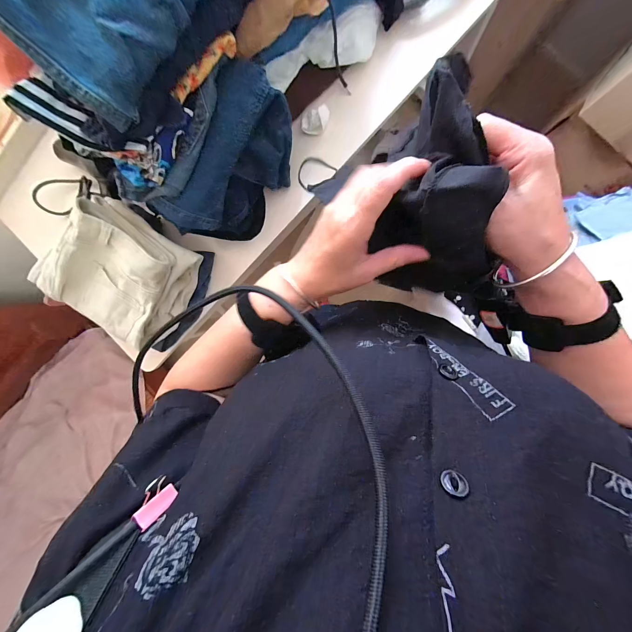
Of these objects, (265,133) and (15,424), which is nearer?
(265,133)

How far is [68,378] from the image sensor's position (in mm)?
1013

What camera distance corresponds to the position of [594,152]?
0.69 metres

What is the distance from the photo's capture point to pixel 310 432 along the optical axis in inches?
5.93

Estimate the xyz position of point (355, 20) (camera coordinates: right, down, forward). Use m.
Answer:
(0.067, -0.501, 0.451)

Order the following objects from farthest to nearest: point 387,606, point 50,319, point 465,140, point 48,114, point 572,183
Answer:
1. point 50,319
2. point 572,183
3. point 48,114
4. point 465,140
5. point 387,606

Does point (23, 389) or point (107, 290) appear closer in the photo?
point (107, 290)

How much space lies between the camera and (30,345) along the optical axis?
951mm

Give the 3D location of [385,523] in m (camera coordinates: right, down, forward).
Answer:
(0.028, 0.083, 0.107)

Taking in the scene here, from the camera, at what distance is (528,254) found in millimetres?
193

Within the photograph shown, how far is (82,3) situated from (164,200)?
7.88 inches

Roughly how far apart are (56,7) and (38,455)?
1390 mm

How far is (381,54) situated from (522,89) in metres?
0.71

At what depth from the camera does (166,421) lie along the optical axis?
0.23m

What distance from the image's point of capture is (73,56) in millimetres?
251

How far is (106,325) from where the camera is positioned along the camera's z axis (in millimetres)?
489

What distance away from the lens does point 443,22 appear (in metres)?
0.48

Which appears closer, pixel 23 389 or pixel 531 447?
pixel 531 447

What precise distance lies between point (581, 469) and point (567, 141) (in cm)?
100.5

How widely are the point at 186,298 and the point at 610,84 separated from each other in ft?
3.37

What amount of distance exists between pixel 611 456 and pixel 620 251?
0.56m

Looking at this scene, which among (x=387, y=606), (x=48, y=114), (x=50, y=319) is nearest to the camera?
(x=387, y=606)

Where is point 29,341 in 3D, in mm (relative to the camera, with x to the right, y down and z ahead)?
(-1012, 90, 939)
